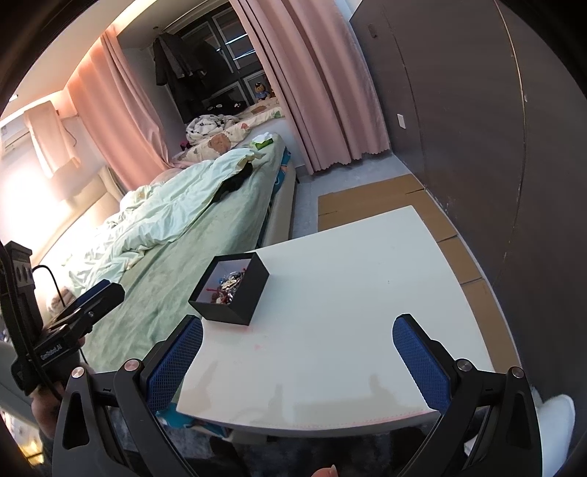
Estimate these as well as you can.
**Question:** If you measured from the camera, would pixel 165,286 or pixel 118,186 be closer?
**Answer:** Pixel 165,286.

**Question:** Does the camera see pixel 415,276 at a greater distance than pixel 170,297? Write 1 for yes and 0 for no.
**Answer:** 0

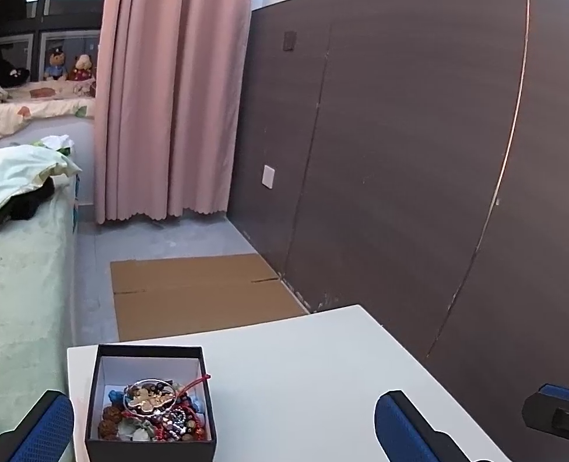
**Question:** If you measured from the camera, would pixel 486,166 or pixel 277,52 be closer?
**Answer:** Pixel 486,166.

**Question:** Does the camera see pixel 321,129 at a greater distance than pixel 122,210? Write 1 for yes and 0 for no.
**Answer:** 0

